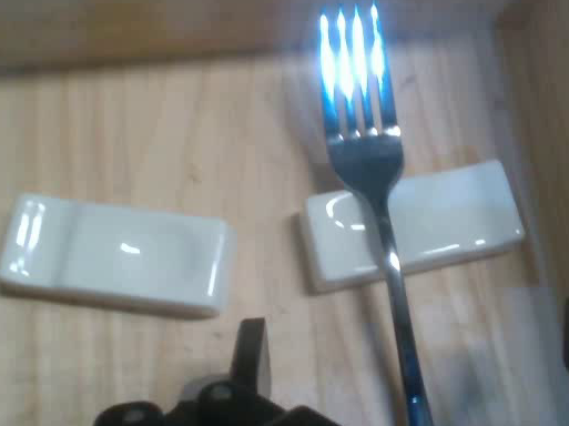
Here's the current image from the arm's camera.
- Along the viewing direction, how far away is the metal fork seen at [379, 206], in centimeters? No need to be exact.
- Depth: 24 cm.
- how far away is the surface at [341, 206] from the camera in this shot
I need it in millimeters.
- About 242 mm.
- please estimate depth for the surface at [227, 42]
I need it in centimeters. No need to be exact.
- 27 cm, roughly.
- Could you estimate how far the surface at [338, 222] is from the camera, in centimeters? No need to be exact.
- 24 cm.
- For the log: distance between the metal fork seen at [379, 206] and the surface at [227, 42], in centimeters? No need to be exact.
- It's about 9 cm.
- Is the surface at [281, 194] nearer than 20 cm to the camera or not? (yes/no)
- No.
